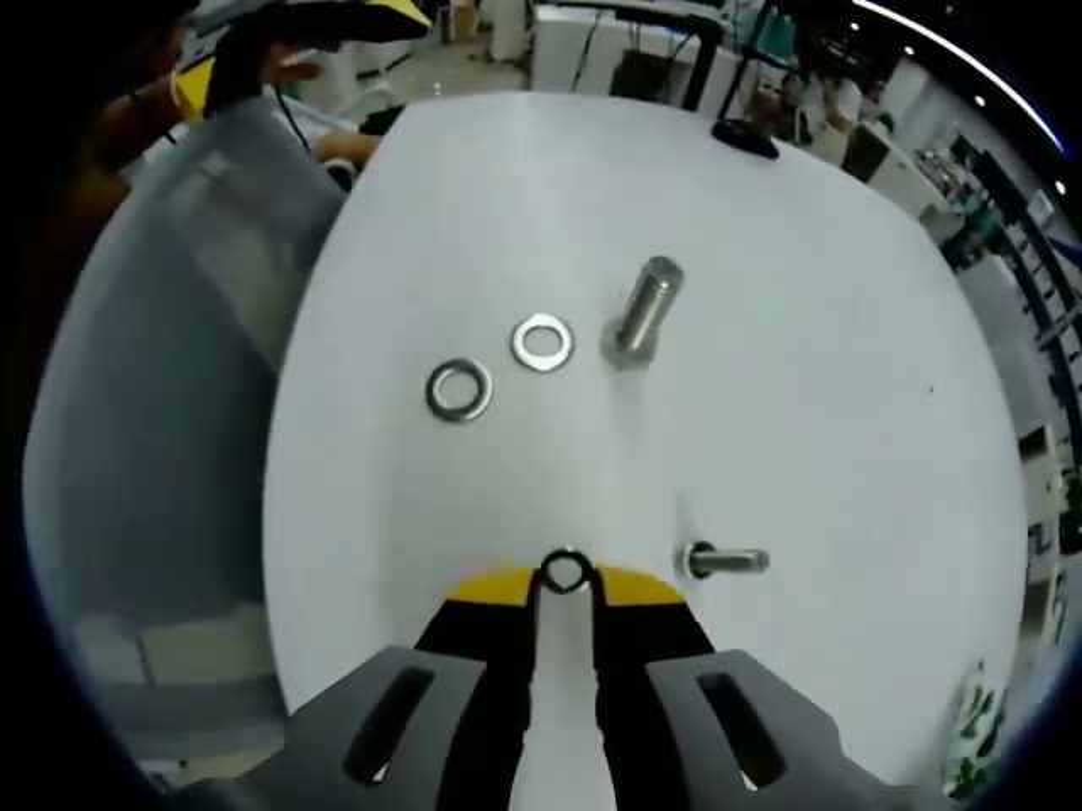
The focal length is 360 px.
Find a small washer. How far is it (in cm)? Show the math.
Location: (538, 321)
Endpoints: (511, 342), (572, 342)
Apparent size = 572 - 511 = 61 px
Actual size ~ 3.4 cm
Depth = focal length * actual size / apparent size = 360 * 3.4 / 61 = 20.1 cm
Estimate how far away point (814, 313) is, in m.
0.233
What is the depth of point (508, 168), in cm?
26.3
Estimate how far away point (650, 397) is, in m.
0.190
